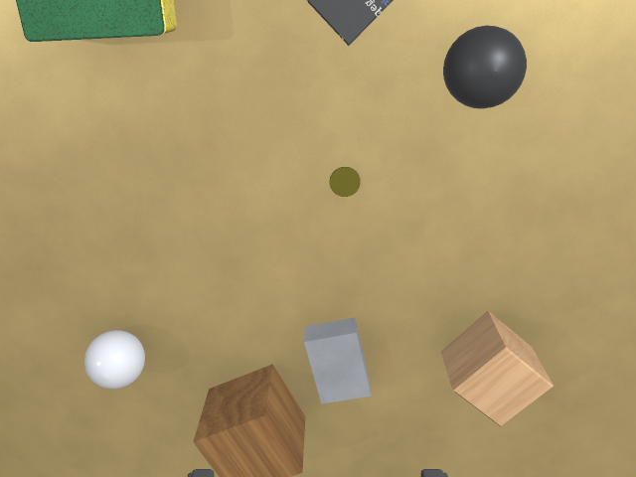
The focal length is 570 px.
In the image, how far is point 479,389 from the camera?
0.363 meters

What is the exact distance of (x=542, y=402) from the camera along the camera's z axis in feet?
1.388

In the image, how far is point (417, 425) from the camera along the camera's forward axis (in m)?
0.434

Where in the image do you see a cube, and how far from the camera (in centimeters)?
(495, 370), 35.7 centimeters

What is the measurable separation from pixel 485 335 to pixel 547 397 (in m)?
0.092

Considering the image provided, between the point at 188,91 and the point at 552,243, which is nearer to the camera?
the point at 188,91

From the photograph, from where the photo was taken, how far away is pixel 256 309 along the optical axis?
394 millimetres

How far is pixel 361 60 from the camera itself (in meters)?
0.325

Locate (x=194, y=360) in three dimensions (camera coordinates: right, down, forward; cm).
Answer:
(-9.1, 8.9, 41.3)

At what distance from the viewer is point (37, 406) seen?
43.4 cm

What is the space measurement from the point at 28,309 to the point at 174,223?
13.0 centimetres

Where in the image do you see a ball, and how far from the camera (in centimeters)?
(484, 67), 28.5 centimeters

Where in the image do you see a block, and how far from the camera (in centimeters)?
[337, 361], 38.8 centimeters

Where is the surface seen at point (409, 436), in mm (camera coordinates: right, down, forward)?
(71, 153, 439)

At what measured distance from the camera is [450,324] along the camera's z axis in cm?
39.7

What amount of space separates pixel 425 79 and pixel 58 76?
0.216 meters

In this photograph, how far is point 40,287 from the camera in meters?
0.390

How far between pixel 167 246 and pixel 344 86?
0.156m

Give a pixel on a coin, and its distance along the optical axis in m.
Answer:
[345, 181], 0.353 m
